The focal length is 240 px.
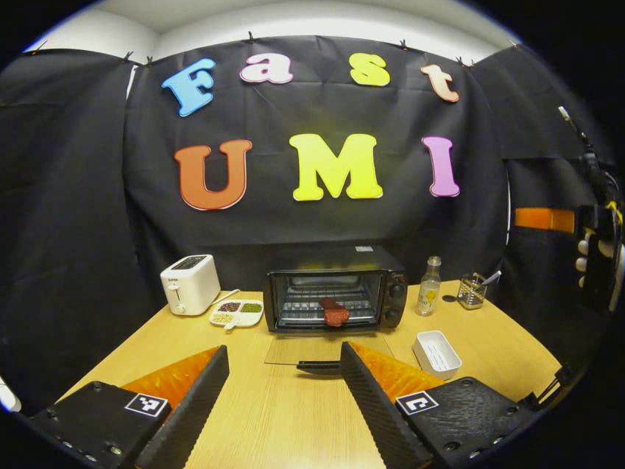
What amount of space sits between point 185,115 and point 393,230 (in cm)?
95.6

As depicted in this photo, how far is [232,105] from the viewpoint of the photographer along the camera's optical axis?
2.465ft

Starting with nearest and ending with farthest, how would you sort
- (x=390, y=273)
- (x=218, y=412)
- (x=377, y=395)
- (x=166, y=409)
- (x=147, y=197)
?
1. (x=166, y=409)
2. (x=377, y=395)
3. (x=218, y=412)
4. (x=390, y=273)
5. (x=147, y=197)

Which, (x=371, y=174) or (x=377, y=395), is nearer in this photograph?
(x=377, y=395)

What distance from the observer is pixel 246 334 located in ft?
1.681

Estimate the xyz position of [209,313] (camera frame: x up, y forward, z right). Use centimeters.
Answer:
(-26.2, 60.7, -30.0)

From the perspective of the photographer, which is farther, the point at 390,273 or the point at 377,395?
the point at 390,273

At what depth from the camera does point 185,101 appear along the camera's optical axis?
71.5 cm

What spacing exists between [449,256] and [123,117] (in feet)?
4.885

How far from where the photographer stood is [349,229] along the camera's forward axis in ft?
2.719

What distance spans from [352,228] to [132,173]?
871 millimetres

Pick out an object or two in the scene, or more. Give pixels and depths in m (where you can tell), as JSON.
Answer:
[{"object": "white toaster", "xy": [190, 284], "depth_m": 0.569}, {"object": "white tray", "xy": [436, 352], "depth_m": 0.396}, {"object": "food", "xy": [335, 312], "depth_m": 0.508}, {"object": "divided plate", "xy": [237, 312], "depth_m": 0.591}, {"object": "glass holder", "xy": [471, 291]}, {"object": "small bottle", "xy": [428, 287], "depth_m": 0.546}]

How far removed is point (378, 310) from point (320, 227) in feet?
1.358

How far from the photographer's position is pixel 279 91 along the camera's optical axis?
752 millimetres

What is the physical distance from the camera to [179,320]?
55.3 cm

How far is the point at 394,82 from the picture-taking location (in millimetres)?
740

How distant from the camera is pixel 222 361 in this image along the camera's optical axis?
0.119 meters

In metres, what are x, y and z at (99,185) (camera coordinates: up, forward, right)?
(0.215, 0.554, -0.733)
